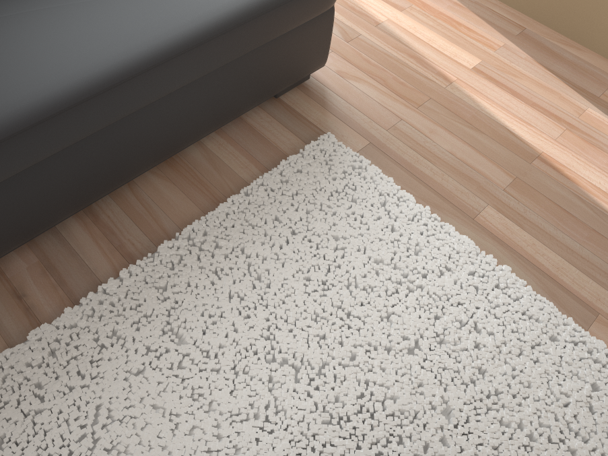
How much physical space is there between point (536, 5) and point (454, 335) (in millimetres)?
1611

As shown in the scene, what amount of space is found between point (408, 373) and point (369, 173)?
2.05 feet

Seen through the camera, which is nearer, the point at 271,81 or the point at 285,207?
the point at 285,207

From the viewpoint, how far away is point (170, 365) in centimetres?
146

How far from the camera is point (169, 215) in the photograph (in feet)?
5.68

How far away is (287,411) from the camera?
1.42m

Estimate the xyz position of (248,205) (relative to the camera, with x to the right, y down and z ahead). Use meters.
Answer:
(-0.16, -0.07, 1.73)

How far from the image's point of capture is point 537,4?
2.43 m

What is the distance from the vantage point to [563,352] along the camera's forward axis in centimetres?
157

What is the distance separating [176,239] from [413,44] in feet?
4.16

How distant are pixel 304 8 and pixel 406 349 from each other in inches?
39.4

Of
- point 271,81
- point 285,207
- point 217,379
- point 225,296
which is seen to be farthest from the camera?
point 271,81

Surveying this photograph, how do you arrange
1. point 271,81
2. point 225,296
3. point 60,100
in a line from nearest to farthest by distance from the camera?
1. point 60,100
2. point 225,296
3. point 271,81

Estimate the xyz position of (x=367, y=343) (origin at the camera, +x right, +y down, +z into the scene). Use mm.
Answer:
(160, 285, 1543)

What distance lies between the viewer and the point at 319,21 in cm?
187

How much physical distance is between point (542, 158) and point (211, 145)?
1110 millimetres

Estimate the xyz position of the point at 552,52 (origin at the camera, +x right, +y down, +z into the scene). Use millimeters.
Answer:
(1013, -713, 2356)

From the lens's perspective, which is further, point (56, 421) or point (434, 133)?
point (434, 133)

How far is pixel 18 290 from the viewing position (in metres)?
1.56

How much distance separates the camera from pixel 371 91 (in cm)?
212

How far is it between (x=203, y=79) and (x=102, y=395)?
2.78ft

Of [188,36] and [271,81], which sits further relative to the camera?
[271,81]

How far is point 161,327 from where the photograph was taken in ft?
4.92
